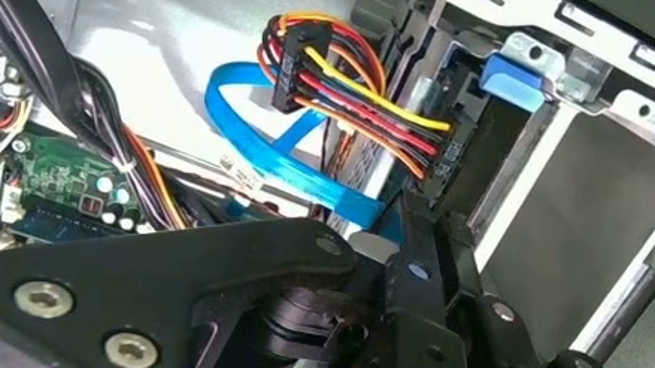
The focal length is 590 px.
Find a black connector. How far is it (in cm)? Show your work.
Position in the image: (306, 35)
Opposite edges: (286, 111), (312, 24)
Apparent size = sqrt((312 - 286)**2 + (111 - 24)**2) = 91 px
True size ~ 2.5 cm
Depth = focal length * true size / apparent size = 590 * 2.5 / 91 = 16.2 cm
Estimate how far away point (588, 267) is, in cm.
22.9
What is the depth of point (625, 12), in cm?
13.4
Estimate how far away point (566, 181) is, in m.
0.27
